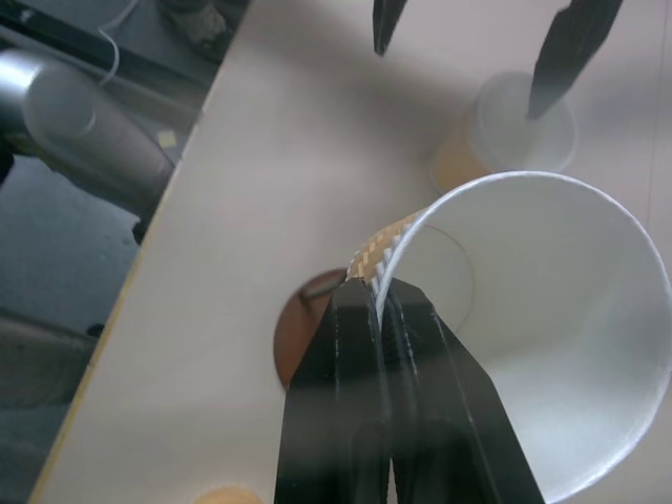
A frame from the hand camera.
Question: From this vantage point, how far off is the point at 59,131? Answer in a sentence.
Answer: The point at 59,131 sits 31.5 cm from the camera.

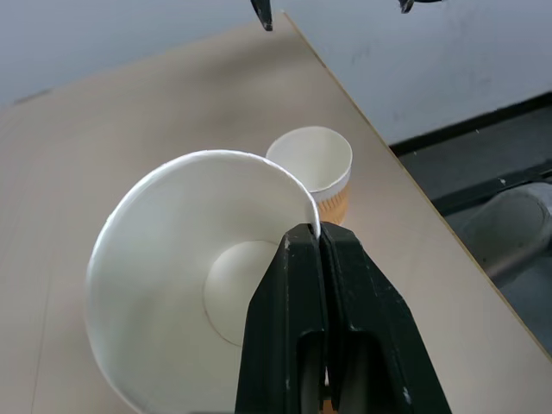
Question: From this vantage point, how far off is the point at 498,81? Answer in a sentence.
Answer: The point at 498,81 sits 95.4 cm from the camera.

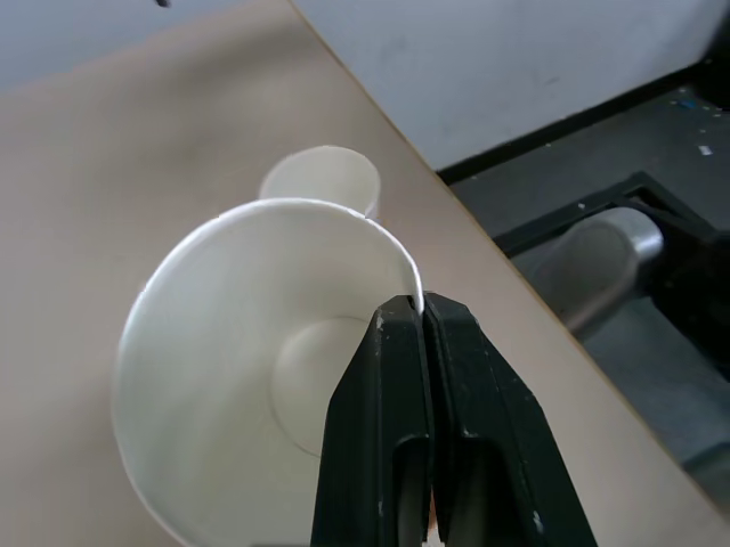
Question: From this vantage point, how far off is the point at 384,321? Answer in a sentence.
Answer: The point at 384,321 sits 7.7 cm from the camera.

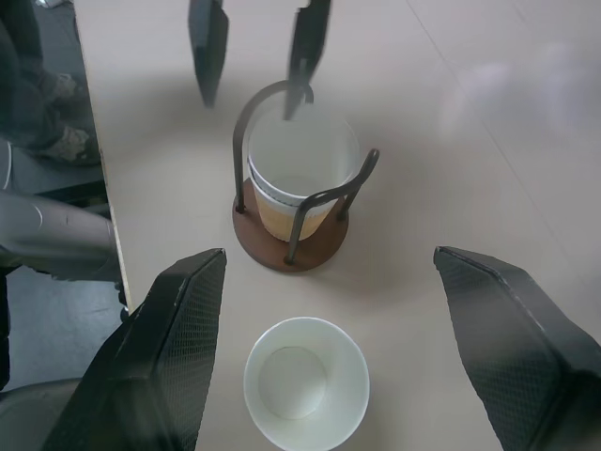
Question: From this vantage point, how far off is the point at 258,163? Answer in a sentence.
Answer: The point at 258,163 sits 24.5 cm from the camera.

